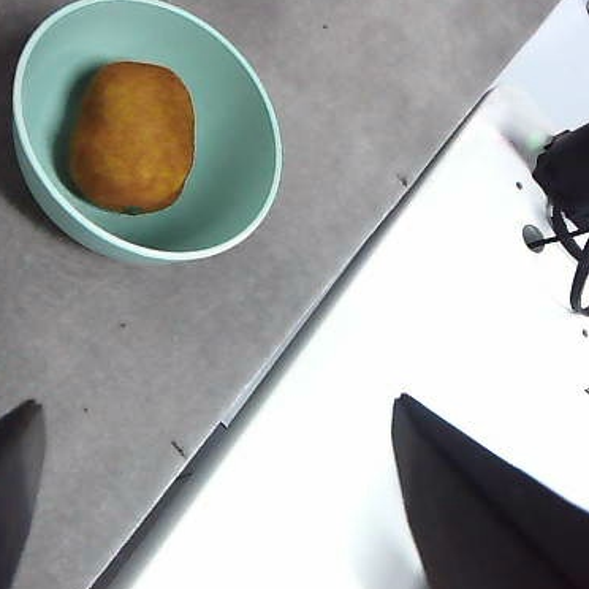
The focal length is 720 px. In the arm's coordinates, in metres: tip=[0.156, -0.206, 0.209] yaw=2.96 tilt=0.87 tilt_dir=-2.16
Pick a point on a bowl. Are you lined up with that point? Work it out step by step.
Bowl: at (249, 190)
Going straight down, the gripper lands at: (17, 505)
Error right in the image ≈ 0.080 m
Error up in the image ≈ 0.134 m
Image right, in the arm's axes = (cos(yaw), sin(yaw)) = (cos(2.96), sin(2.96)) = (-0.984, 0.181)
Image up, in the arm's axes = (-sin(yaw), cos(yaw)) = (-0.181, -0.984)
Move = error right × image right + error up × image up = 0.080 × (-0.984, 0.181) + 0.134 × (-0.181, -0.984) = (-0.103, -0.117) m
Target = tip + move = (0.156, -0.206) + (-0.103, -0.117) = (0.053, -0.323) m
Distance to move = √((-0.103)² + (-0.117)²) = 0.156 m
Lined up (within 0.02 m)? 0.156 ≥ 0.02, so no
